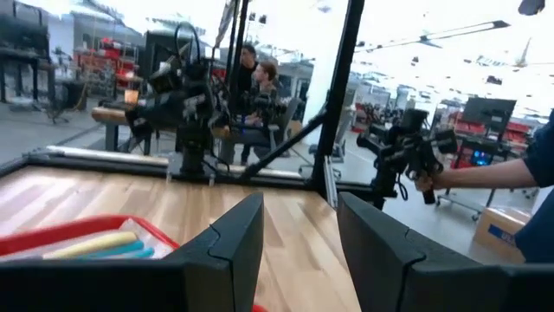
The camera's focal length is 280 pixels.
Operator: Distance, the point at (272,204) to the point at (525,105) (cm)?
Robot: Approx. 555.7 cm.
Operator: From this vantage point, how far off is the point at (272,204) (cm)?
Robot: Approx. 70.0 cm.
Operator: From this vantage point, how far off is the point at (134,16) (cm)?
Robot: Approx. 397.0 cm.
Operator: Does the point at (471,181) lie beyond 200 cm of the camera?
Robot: No.
